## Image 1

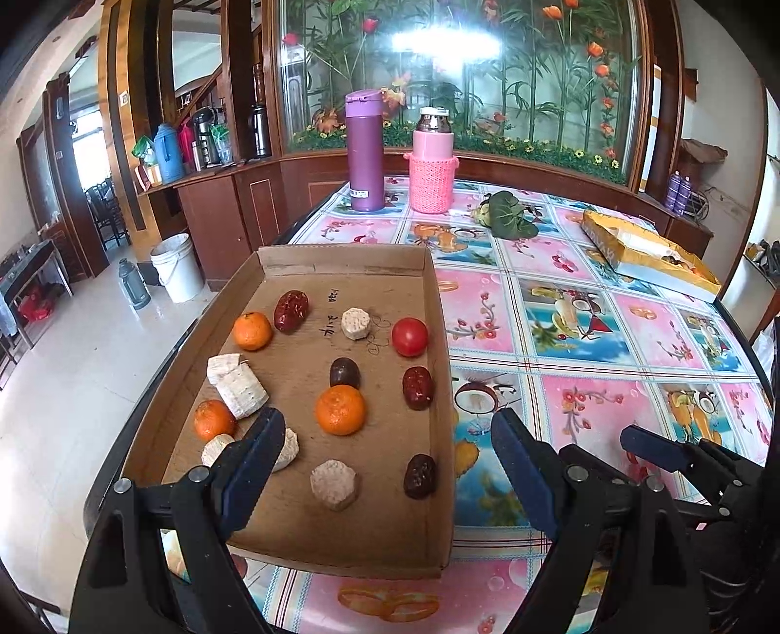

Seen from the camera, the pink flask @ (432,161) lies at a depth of 17 inches.
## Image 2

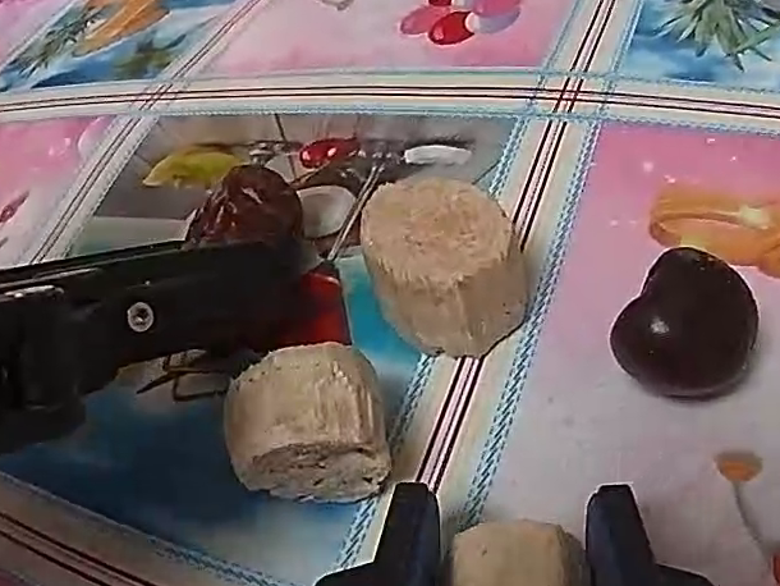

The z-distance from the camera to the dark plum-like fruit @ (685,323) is 5 inches.
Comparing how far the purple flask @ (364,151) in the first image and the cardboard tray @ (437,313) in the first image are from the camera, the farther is the purple flask.
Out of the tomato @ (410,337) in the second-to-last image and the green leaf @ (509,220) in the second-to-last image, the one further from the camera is the green leaf.
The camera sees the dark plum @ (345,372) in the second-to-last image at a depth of 8 inches.
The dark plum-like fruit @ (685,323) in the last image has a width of 1 inch.
